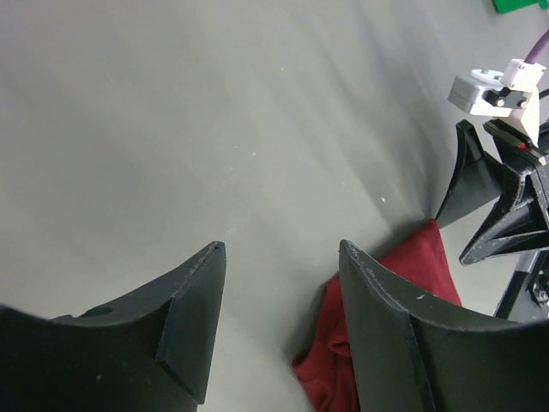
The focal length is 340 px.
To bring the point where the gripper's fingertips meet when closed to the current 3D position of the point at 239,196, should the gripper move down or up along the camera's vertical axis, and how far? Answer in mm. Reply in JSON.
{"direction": "up", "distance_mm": 27}

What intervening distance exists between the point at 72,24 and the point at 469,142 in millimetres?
347

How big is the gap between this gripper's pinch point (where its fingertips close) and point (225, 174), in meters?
0.12

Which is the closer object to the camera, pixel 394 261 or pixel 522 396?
pixel 522 396

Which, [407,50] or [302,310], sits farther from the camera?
[407,50]

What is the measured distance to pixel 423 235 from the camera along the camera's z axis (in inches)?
13.98

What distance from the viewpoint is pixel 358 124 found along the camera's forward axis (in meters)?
0.32

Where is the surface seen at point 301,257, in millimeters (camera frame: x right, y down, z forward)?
(20, 45, 293)

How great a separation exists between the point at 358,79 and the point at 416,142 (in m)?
0.11

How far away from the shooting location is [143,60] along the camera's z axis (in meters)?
0.21

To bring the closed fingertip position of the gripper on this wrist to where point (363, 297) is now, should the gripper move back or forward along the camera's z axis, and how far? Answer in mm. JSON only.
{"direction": "back", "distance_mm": 47}

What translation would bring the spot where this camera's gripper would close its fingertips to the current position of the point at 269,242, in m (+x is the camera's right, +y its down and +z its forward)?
(-0.008, 0.010, 0.125)

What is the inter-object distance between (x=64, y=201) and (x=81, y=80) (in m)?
0.07

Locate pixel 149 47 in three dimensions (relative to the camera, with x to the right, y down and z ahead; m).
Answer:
(-0.084, -0.103, 0.215)

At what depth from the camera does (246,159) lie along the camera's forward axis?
0.848ft

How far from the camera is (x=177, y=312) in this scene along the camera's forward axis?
8.4cm

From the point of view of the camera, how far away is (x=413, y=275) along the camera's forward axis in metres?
0.32

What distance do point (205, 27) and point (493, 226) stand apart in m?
0.30

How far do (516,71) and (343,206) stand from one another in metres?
0.17

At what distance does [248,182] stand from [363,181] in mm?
129

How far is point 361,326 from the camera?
4.17 inches

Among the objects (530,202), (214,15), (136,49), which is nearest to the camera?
(136,49)

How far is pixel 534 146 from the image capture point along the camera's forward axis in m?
0.28

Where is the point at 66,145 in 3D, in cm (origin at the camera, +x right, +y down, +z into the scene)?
(-12.4, -3.5, 19.3)

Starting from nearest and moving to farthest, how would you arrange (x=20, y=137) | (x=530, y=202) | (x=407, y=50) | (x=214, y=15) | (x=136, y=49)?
(x=20, y=137)
(x=136, y=49)
(x=214, y=15)
(x=530, y=202)
(x=407, y=50)

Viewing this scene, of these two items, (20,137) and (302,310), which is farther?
(302,310)

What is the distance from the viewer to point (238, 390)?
0.26 metres
